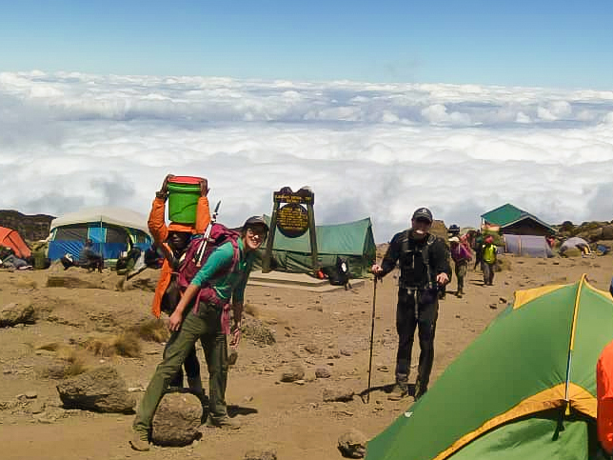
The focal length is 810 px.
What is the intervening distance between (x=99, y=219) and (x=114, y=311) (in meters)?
15.8

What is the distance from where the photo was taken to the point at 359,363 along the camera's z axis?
1163 cm

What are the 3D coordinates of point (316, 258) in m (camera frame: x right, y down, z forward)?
(0.32, 0.91, 25.83)

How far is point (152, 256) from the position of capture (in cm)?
867

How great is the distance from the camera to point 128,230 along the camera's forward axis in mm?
28134

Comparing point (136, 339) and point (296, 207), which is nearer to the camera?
point (136, 339)

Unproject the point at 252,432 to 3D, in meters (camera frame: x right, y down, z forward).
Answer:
(-0.49, 1.84, 7.41)

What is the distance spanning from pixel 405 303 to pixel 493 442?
13.1 feet

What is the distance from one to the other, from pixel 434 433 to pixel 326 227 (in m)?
23.2

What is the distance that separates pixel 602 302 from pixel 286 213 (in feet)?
67.4

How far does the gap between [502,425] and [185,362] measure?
3.40 meters

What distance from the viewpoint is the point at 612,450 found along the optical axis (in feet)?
11.5

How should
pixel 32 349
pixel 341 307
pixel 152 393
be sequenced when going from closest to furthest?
pixel 152 393
pixel 32 349
pixel 341 307

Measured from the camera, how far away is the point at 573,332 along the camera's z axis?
5.06 metres

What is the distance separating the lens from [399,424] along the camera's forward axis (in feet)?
21.6

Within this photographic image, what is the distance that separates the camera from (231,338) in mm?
12166

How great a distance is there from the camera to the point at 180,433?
6784 mm

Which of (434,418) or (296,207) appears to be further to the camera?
(296,207)

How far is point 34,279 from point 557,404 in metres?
16.9

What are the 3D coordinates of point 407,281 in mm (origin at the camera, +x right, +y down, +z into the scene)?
(1097, 556, 8737)

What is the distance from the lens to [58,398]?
849 centimetres

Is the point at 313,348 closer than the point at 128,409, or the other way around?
the point at 128,409

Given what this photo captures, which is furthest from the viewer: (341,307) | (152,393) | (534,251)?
(534,251)
